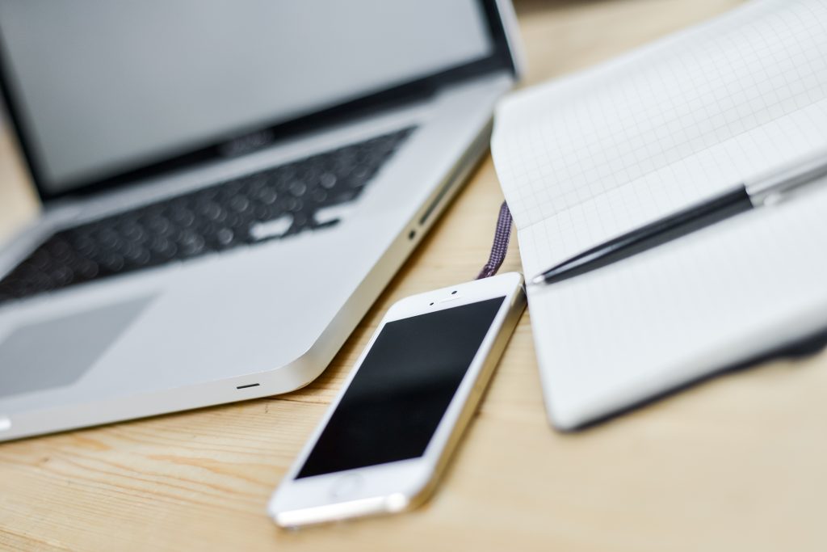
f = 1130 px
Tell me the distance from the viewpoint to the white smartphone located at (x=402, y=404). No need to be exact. ~382 mm
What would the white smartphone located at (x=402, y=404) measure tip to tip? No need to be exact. ~112 mm
